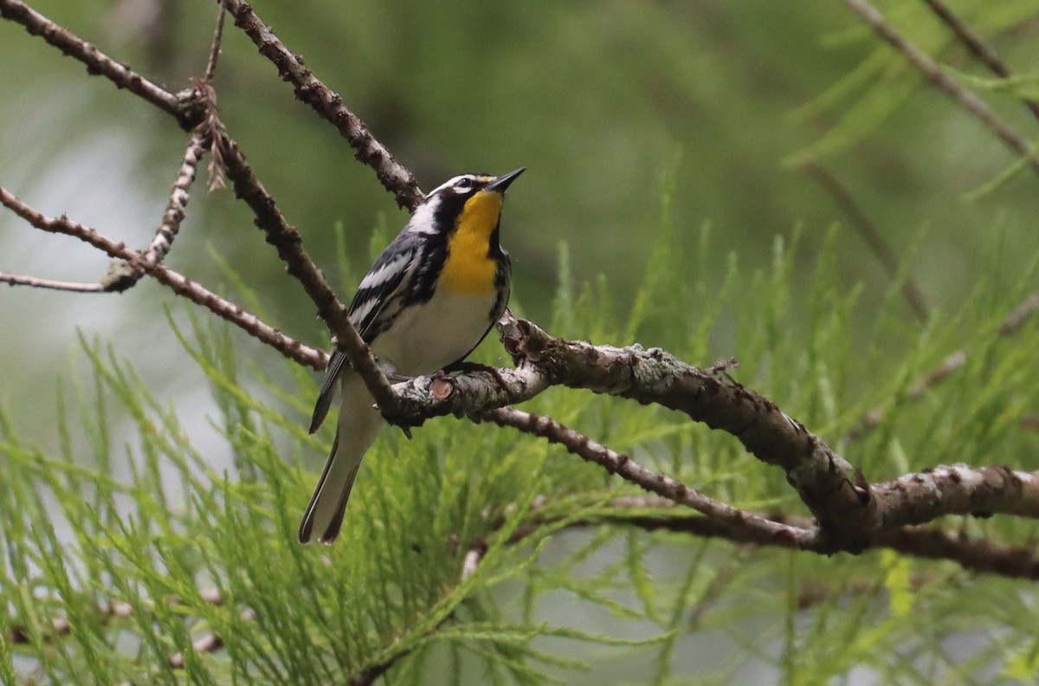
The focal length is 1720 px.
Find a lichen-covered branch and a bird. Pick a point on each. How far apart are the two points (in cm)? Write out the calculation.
Lichen-covered branch: pixel (661, 390), depth ~ 46.8 cm
Bird: pixel (414, 320), depth ~ 59.7 cm
Difference in the image plane ~ 7.9 cm
Depth difference = 59.7 - 46.8 = 12.9 cm
Straight-line distance = sqrt(difference in the image plane**2 + depth difference**2) = sqrt(7.9**2 + 12.9**2) = 15.1 cm
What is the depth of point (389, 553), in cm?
54.3
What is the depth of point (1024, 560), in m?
0.605
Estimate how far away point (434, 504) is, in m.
0.559
